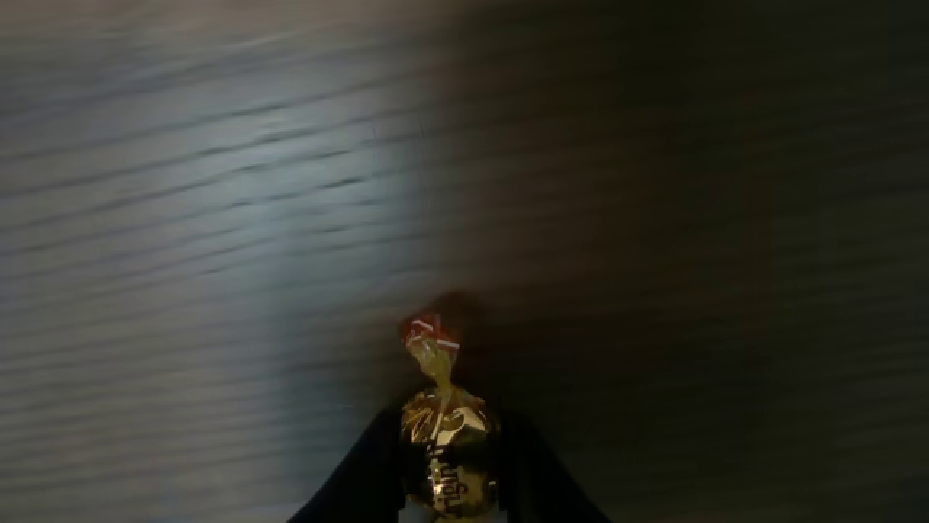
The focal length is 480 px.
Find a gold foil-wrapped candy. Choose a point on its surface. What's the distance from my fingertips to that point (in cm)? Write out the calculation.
Where the fingertips would meet: at (463, 412), depth ≈ 9.9 cm
Gold foil-wrapped candy: at (450, 429), depth ≈ 8.3 cm
Ahead = object depth - fingertip depth = 8.3 - 9.9 = -1.6 cm
Right of the fingertips ≈ -0.2 cm
Down from the fingertips ≈ -0.2 cm
Total distance = √(ahead² + right² + down²) = √((-1.6)² + (-0.2)² + (-0.2)²) = 1.6 cm
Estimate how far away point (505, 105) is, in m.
0.084
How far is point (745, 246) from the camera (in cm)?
9.2
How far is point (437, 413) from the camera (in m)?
0.085
